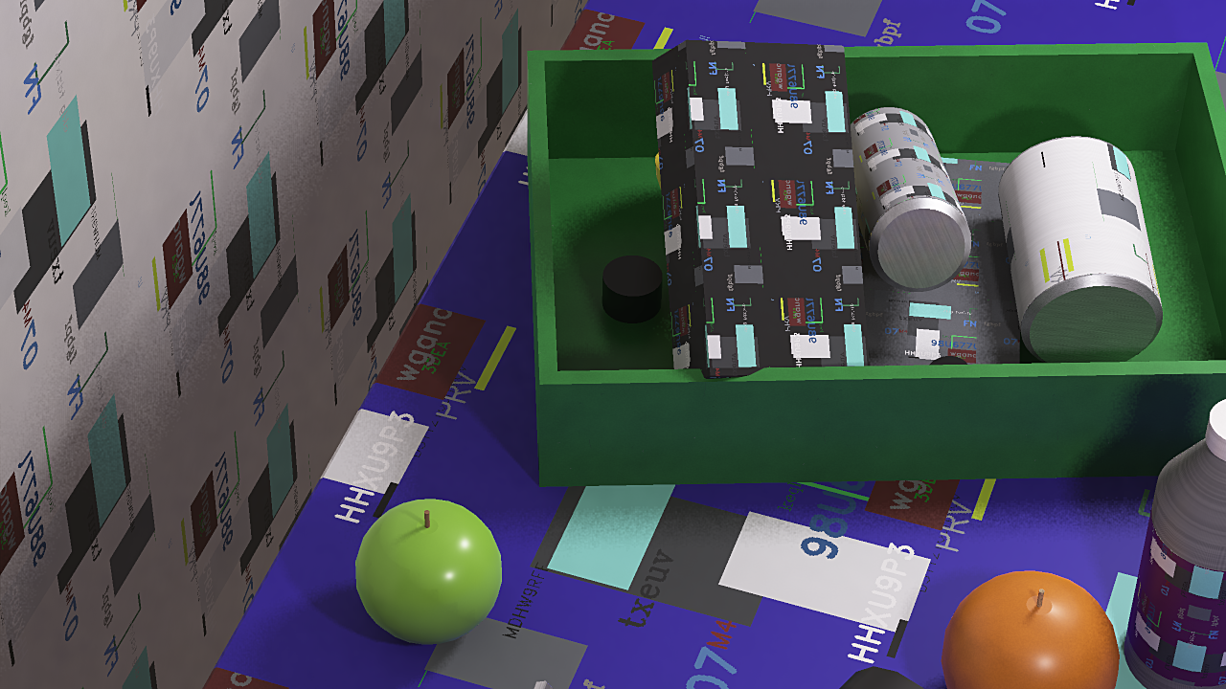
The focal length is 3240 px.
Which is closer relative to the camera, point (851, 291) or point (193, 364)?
point (851, 291)

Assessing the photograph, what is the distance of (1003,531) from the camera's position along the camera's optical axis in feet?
5.405

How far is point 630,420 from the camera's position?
1.631 metres

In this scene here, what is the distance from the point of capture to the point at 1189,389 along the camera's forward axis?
1633mm

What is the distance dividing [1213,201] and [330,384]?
89.2 centimetres

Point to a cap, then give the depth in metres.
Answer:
[632,289], 1.735 metres

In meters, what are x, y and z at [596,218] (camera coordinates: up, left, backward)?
(0.070, 0.009, -1.804)

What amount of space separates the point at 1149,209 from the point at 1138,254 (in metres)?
0.142

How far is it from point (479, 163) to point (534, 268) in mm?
1037

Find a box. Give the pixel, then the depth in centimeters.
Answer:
(759, 207), 163.5 centimeters

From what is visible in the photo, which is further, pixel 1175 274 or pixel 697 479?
pixel 1175 274

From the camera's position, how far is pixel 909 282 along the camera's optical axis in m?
1.669

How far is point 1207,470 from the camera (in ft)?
4.872

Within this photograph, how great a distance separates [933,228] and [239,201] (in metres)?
0.661

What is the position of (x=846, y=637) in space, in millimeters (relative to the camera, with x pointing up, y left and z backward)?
(-145, -115, -1595)

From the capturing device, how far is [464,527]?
155.8 cm

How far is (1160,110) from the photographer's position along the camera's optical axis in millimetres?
1833

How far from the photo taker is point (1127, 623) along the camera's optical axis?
160.5 cm

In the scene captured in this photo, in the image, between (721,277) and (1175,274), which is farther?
(1175,274)
